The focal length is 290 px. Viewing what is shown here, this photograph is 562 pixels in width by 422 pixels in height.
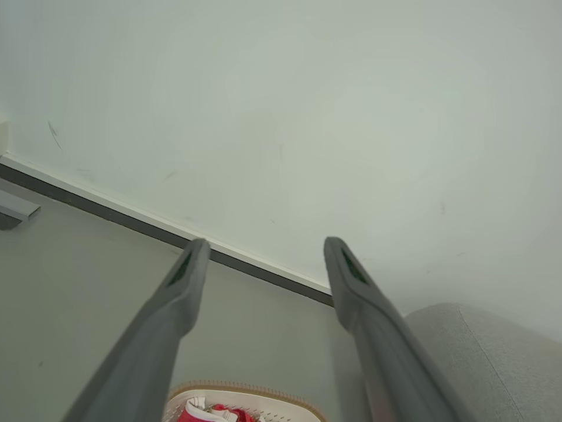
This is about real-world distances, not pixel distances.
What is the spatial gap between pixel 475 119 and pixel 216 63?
0.550 meters

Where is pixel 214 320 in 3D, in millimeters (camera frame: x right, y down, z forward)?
(-158, 261, 660)

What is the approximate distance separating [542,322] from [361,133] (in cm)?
97.7

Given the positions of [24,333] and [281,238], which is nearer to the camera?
[24,333]

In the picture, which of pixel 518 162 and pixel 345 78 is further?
pixel 518 162

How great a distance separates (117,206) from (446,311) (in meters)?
0.799

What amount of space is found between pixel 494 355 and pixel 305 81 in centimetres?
61.0

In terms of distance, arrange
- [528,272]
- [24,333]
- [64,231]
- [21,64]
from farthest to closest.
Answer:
[528,272]
[64,231]
[21,64]
[24,333]

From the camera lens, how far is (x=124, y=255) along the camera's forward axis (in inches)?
26.44

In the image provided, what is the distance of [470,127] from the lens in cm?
64.0

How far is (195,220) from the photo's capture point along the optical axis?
0.741 meters

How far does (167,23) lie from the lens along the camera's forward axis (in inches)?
20.41

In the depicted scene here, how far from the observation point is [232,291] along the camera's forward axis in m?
0.761

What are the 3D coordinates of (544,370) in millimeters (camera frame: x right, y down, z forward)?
(466, 280, 499)

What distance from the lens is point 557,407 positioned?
43.2 cm

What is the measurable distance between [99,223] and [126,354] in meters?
0.781

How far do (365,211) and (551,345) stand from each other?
464mm

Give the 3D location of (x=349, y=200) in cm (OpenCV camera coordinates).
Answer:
(16.9, -2.6, 72.3)

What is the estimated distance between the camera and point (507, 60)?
0.574 metres

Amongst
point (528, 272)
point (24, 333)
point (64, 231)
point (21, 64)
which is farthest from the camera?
point (528, 272)

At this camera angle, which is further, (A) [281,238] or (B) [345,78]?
(A) [281,238]

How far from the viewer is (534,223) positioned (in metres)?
0.776

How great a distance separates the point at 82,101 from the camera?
22.78 inches
